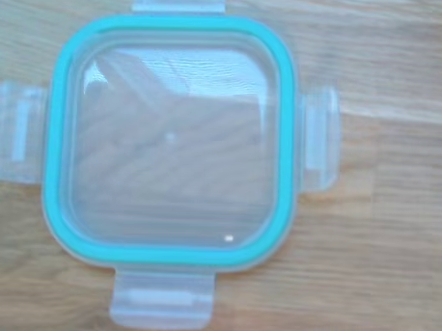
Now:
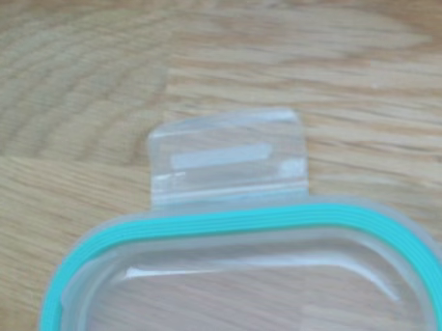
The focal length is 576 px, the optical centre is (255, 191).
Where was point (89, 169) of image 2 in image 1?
out of view
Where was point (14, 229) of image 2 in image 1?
[14, 29]
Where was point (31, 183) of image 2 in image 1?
[27, 2]
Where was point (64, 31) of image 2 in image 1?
out of view
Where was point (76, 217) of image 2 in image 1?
[58, 22]
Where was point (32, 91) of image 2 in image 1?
out of view
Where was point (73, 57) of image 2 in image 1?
out of view
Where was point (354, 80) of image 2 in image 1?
out of view
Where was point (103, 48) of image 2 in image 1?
out of view
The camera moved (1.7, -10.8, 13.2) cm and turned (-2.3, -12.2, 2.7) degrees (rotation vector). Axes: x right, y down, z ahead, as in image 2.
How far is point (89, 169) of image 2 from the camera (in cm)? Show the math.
In image 1: out of view, so can't triangulate
Estimated depth ≈ 19.1 cm
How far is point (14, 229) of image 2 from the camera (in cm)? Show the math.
In image 1: (14, 29)
Lens distortion: small
Without the rotation = (14, 29) rotated by (2.3, 12.2, -2.7) degrees = (139, 23)
Shift in y = 23 − 229 = -206 px
Pixels from centre = 23 − 191 = -168 px
Depth = (focal length × move down − pixels from centre × move ahead) / shift = (576 × (-10.8) − (-168) × 13.2) / (-206) = (-6220.8 − (-2217.6)) / (-206) = -4003.2 / (-206) = 19.4 cm
